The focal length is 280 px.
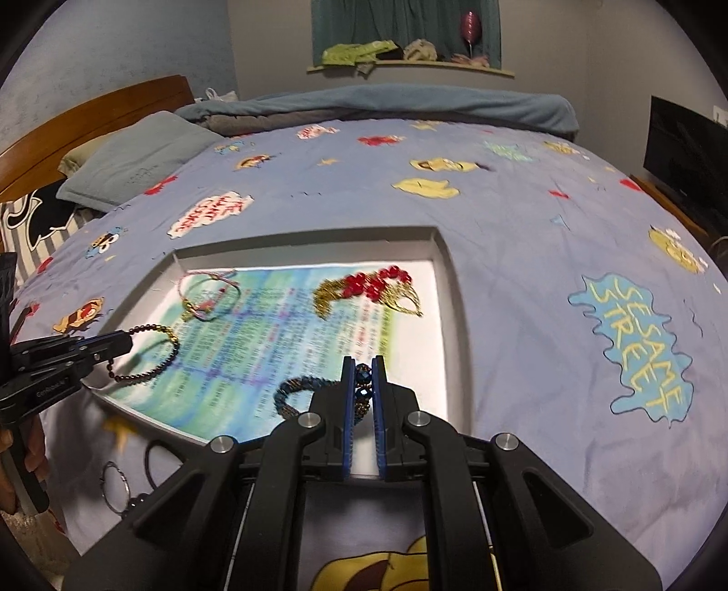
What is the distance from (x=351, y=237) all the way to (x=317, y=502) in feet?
0.67

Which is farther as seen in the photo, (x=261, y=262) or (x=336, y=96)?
(x=336, y=96)

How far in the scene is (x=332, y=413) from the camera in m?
0.08

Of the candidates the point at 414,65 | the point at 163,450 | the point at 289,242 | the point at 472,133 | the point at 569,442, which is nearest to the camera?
the point at 569,442

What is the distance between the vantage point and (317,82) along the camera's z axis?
1736 millimetres

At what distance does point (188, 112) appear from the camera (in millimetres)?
1002

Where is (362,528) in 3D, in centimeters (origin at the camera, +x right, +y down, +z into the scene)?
(0.1, 11.0, 10.1)

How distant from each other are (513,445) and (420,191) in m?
0.37

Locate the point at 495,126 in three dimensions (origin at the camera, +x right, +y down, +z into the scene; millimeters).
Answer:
(521, -664, 837)

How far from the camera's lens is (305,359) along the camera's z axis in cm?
18.1

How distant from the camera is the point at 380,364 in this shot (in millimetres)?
112

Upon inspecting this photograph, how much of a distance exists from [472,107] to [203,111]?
4.062 ft

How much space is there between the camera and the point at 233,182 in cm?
53.5

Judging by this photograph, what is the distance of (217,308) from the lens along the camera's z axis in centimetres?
23.3

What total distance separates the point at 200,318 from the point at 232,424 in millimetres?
119

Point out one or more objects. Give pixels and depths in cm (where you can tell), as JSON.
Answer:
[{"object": "blue bead bracelet", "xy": [299, 385]}, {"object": "tray", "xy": [448, 291], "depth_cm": 18.2}]

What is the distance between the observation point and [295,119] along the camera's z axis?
0.96 meters

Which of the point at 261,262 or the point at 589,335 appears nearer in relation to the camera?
the point at 589,335
